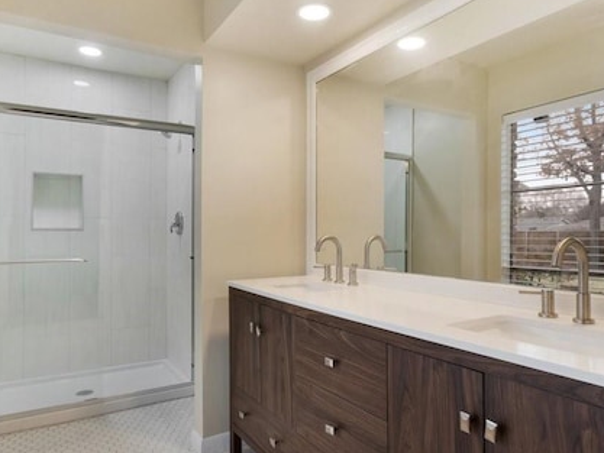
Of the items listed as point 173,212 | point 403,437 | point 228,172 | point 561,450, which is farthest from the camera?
point 173,212

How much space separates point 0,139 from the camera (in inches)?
120

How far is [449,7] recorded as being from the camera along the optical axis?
1751mm

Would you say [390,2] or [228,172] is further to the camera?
[228,172]

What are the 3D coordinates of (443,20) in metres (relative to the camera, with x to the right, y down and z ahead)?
(0.57, -0.82, 1.79)

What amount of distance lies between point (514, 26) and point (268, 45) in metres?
1.22

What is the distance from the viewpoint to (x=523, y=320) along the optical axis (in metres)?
1.38

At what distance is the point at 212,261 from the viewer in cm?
229

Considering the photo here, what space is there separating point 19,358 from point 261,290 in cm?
226

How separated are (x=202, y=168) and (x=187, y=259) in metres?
1.17

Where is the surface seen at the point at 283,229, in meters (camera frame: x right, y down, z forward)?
(-0.11, 0.02, 2.53)

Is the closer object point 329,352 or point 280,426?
point 329,352

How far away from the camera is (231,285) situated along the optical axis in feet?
7.17

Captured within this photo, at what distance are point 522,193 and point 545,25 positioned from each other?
0.56m

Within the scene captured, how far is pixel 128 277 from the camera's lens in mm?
3471

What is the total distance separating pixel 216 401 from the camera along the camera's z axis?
2.32 metres

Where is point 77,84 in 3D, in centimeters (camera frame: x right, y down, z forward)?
(-172, -108, 335)

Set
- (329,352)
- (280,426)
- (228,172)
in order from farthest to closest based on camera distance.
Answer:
(228,172)
(280,426)
(329,352)

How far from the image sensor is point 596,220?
1.35 m

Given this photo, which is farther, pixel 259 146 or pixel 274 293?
pixel 259 146

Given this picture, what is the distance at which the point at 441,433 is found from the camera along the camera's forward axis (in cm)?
113

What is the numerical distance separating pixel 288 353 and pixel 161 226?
2203 mm

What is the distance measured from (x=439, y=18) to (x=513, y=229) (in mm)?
898
